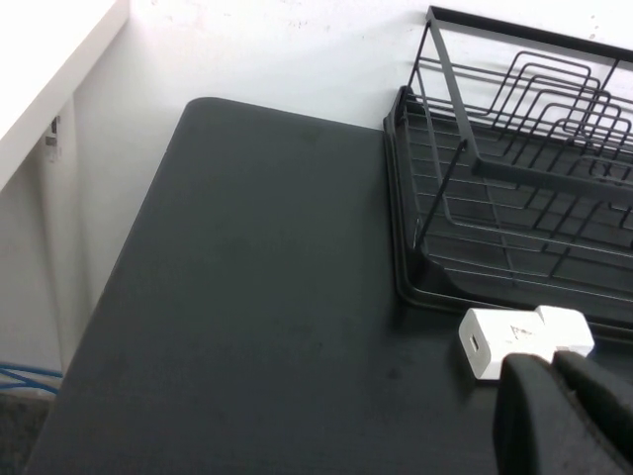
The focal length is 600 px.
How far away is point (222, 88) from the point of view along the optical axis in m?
0.75

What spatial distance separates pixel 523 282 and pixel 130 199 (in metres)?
0.58

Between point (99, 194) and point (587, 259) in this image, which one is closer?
point (587, 259)

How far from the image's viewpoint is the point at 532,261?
54.6 cm

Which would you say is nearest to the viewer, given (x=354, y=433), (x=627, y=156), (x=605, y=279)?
(x=354, y=433)

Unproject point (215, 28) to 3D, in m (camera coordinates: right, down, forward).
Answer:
(-0.114, -0.253, 0.698)

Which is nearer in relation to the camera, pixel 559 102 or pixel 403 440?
pixel 403 440

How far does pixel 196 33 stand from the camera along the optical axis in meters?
0.70

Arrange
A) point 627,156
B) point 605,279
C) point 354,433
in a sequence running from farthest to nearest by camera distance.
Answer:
point 627,156
point 605,279
point 354,433

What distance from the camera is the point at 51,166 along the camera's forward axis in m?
0.78

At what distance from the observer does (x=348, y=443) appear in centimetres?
37.2

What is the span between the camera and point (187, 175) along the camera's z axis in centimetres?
57.0

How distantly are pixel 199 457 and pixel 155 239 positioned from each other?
7.90 inches

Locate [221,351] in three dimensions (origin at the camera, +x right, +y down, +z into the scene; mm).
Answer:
(-63, 73, 410)

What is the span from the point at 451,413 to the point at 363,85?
17.95 inches

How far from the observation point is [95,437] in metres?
0.34

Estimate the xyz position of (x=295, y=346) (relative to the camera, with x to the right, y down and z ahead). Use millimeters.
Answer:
(-13, 73, 428)

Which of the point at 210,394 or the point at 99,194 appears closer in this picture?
the point at 210,394

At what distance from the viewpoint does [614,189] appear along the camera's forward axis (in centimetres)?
41.0

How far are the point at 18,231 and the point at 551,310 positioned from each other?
74.4cm

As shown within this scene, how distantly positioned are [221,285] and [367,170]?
0.25m

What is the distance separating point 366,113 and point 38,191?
0.46 meters

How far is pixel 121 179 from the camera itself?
0.84 meters
